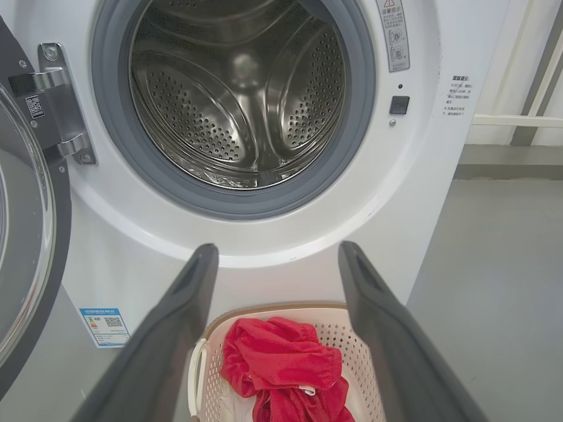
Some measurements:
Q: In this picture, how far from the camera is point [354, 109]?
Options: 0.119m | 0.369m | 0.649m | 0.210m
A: 0.369m
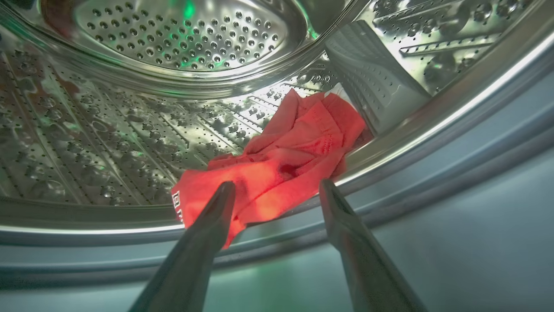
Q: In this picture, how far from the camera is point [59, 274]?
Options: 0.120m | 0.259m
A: 0.120m
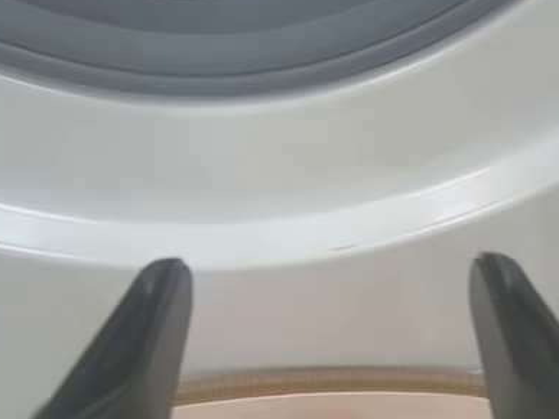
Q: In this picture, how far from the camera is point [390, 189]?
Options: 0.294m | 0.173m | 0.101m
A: 0.294m
